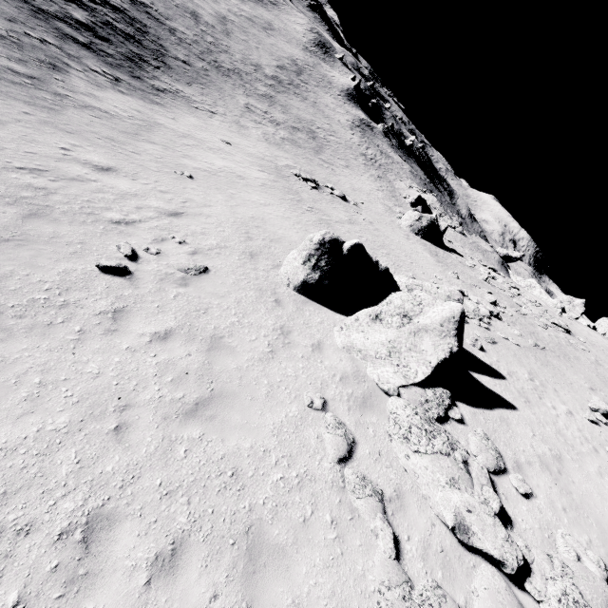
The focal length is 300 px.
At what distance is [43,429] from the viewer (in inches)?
185

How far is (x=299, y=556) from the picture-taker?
480cm

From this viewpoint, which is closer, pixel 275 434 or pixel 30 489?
pixel 30 489

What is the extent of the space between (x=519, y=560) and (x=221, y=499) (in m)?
5.62

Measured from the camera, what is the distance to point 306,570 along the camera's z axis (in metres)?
4.70

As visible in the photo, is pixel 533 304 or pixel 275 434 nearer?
pixel 275 434

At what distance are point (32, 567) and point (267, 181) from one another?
21.3 m

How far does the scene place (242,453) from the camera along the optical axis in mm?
5684

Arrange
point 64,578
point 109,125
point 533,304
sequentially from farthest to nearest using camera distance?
1. point 533,304
2. point 109,125
3. point 64,578

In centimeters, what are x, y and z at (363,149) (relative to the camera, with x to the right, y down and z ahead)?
(1222, -3177, 6256)

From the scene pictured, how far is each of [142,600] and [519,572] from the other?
6.75m

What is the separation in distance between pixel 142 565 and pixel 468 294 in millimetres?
19360

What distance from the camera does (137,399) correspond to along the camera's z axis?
568 cm

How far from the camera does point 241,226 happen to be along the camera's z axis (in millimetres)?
13500

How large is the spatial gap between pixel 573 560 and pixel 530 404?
562 centimetres

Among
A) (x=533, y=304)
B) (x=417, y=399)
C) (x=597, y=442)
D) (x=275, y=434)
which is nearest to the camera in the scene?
(x=275, y=434)

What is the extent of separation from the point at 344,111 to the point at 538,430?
8288 cm

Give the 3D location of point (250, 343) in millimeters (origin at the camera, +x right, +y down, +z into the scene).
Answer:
(-1419, 1043, 8039)

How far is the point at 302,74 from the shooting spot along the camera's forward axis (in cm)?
7194

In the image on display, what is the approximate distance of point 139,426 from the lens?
5344 millimetres

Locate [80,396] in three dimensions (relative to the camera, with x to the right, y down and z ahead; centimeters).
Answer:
(-389, 161, 529)

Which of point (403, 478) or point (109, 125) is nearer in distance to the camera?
point (403, 478)

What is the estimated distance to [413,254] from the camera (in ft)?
75.8
